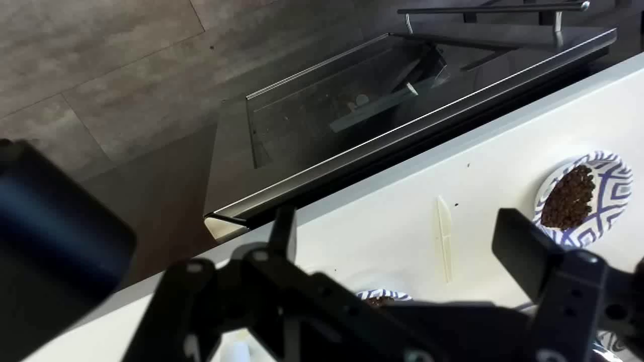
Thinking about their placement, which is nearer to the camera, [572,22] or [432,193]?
[432,193]

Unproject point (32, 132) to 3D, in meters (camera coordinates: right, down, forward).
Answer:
(-0.902, -0.153, 1.142)

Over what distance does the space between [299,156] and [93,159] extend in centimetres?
99.2

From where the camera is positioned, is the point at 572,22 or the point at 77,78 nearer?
the point at 572,22

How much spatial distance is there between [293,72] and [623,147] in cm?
94.3

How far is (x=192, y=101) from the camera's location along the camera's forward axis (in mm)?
1204

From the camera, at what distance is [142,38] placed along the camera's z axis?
1.103m

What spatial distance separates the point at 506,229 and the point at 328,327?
100 millimetres

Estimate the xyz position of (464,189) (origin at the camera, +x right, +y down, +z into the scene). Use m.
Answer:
(0.182, 0.009, 0.480)

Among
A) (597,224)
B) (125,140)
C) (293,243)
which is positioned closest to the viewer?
(293,243)

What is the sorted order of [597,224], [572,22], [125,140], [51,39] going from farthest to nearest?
[125,140] > [51,39] > [572,22] > [597,224]

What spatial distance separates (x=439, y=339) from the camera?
0.084m

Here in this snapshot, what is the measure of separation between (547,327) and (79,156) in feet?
4.619

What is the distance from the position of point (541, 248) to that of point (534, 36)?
582mm

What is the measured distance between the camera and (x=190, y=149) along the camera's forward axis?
1240 mm

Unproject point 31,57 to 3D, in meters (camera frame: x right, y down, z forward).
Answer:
(-0.845, -0.362, 1.067)

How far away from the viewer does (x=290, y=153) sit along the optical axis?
0.562 metres

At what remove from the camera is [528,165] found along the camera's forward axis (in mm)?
488

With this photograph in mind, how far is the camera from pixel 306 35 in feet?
3.927

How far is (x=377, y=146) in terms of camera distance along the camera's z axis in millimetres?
487

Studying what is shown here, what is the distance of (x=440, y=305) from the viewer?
96 mm

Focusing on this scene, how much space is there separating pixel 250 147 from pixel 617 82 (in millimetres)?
546

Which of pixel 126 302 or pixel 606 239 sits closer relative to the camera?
pixel 126 302
